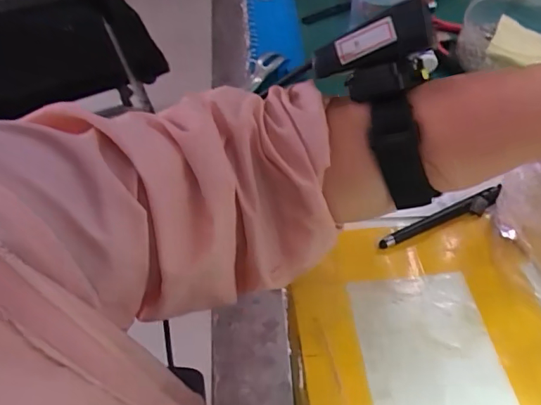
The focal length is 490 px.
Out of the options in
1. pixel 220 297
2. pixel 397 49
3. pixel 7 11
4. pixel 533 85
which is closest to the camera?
pixel 533 85

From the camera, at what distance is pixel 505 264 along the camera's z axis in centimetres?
36.8

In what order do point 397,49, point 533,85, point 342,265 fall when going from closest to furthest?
point 533,85, point 397,49, point 342,265

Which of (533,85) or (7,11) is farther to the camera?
(7,11)

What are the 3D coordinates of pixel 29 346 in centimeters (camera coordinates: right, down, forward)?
(-10.2, 6.1, 21.7)

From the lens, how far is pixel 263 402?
1.074 m

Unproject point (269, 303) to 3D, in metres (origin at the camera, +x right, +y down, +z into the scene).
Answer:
(-0.002, 0.254, 1.233)

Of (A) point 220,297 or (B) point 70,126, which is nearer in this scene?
(B) point 70,126

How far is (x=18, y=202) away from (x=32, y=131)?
0.162 feet

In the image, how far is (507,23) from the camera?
0.558 meters

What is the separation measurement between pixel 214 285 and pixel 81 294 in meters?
0.075

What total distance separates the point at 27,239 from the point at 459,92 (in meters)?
0.219

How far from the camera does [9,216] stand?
218 mm

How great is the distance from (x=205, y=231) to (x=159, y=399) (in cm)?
10.7

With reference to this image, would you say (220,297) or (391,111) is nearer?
(391,111)

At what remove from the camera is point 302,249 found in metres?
0.297

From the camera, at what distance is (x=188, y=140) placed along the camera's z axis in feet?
0.929

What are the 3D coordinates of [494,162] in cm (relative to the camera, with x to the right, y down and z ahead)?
(12.4, -2.2, 25.9)

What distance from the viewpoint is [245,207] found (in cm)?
28.7

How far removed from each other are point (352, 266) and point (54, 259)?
21.9 cm

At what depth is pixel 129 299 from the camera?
0.920 ft

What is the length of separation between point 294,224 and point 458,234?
17.7cm

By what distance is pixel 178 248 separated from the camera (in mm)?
264
